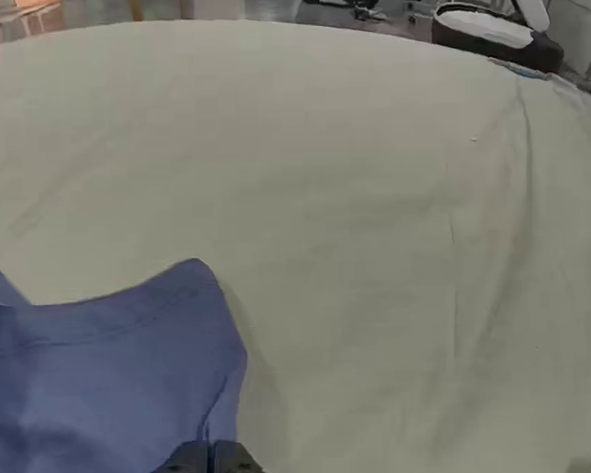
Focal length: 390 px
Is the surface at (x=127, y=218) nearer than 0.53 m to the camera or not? yes
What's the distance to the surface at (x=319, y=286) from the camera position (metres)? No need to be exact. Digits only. 0.18
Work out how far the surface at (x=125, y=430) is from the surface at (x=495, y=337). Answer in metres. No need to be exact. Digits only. 0.18
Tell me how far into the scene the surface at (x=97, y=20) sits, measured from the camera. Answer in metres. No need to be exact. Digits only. 3.13
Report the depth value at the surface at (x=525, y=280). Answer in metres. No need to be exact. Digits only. 0.20
